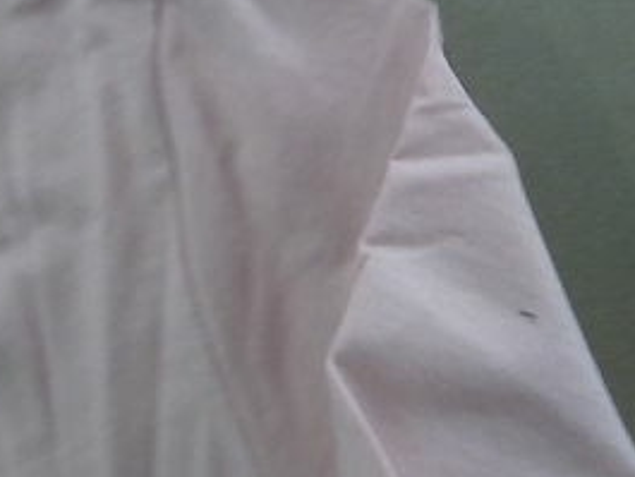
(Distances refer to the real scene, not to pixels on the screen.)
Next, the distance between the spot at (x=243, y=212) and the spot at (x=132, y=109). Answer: 35 mm
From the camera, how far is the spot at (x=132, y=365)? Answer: 236 mm
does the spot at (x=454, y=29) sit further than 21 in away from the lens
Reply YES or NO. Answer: NO
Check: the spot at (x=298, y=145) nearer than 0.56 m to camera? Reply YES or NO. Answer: YES
